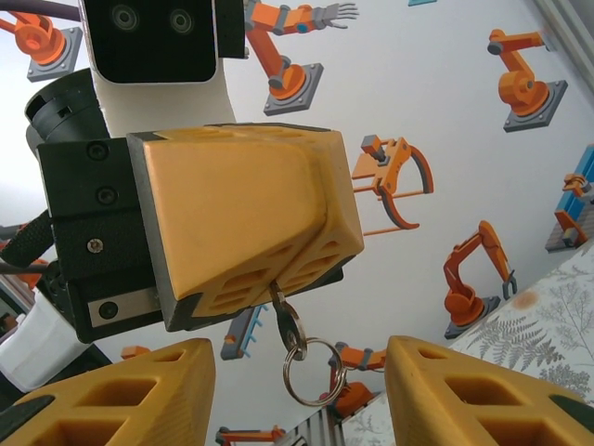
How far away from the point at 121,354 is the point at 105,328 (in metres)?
0.682

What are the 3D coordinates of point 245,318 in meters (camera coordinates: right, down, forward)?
(-0.099, 0.180, 0.687)

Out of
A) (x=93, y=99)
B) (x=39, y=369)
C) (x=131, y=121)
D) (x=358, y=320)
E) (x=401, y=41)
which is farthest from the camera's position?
(x=358, y=320)

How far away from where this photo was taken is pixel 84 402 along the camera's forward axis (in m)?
0.064

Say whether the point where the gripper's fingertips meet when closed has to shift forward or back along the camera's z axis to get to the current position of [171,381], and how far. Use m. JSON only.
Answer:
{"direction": "back", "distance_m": 0.024}

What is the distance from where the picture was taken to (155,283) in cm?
13.2

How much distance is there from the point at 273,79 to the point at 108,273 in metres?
0.564

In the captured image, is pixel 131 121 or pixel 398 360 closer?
pixel 398 360

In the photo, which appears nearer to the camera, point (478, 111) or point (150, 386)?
point (150, 386)

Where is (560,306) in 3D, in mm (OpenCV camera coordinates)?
(384, 123, 531)

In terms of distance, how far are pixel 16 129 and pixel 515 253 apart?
3.047 feet

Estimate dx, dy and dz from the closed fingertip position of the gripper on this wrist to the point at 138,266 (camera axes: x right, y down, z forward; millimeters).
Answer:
(-57, -19, 35)

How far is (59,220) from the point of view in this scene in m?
0.115

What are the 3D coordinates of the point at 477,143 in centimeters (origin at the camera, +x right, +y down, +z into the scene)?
(31.7, -13.9, 64.2)

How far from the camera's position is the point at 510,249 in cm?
67.4

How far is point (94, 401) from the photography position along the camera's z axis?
0.067 metres

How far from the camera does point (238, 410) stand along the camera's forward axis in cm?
72.2

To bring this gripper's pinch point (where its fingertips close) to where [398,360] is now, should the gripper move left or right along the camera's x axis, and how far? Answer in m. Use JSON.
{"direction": "right", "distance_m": 0.023}

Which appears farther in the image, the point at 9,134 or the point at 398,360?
the point at 9,134

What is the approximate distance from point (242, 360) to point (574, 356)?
525mm

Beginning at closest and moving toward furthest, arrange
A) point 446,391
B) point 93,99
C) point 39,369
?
1. point 446,391
2. point 93,99
3. point 39,369

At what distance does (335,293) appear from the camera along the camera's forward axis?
68.4 centimetres

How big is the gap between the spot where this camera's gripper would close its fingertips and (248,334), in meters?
0.633

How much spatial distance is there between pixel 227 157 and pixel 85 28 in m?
0.089

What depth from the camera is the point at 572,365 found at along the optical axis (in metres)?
0.445

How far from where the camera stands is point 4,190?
25.75 inches

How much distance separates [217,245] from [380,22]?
651 millimetres
